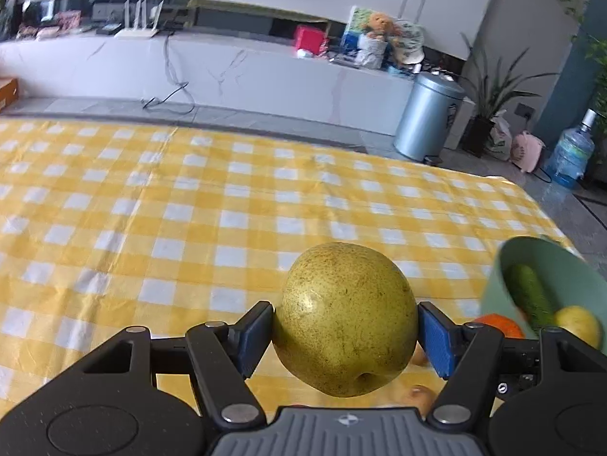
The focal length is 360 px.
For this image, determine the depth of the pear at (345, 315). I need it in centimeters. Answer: 12.2 centimeters
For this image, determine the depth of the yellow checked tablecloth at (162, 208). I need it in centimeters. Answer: 36.1 centimeters
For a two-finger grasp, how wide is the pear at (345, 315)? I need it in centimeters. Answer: 5.4 centimeters
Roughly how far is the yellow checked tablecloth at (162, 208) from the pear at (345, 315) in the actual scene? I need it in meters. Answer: 0.317 meters
